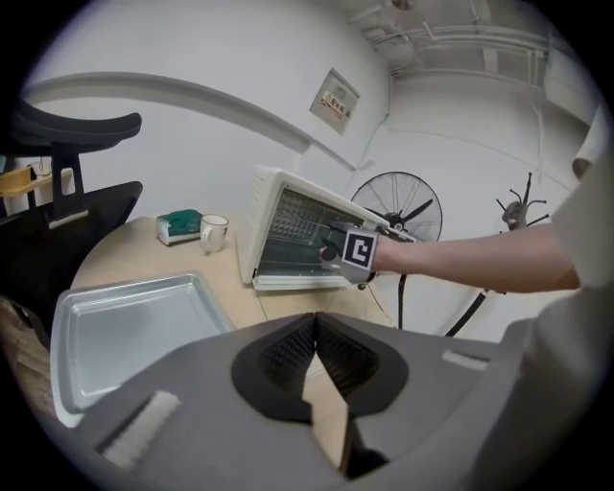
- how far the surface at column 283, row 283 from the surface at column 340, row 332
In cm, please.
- Estimated: 28.3 cm.
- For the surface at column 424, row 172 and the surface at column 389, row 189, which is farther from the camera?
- The surface at column 424, row 172 is further.
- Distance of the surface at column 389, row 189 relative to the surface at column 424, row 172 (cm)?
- Roughly 64.1 cm.
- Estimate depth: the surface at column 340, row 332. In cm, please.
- Its depth is about 7.9 cm.
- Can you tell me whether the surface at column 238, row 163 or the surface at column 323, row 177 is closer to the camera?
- The surface at column 238, row 163 is the nearer one.
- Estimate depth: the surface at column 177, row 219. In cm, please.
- Looks like 32.3 cm.
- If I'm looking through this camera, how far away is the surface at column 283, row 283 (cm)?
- 34.7 cm, roughly.
